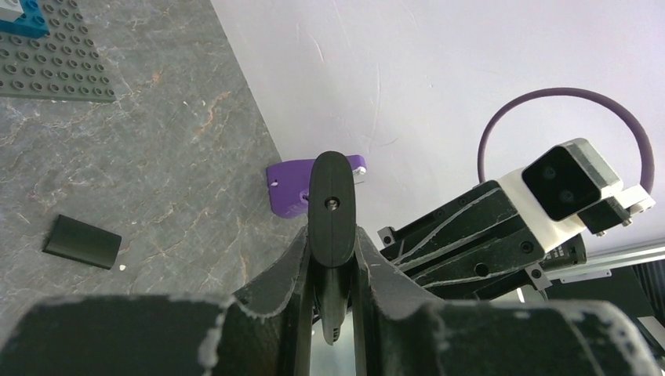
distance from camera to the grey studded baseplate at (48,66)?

~35.8 cm

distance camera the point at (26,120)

~33.1 cm

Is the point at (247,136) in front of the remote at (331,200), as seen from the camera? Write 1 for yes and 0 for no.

0

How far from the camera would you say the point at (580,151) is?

~21.0 cm

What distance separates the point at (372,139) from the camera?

~79.6 cm

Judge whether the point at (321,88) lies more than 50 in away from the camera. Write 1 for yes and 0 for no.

0

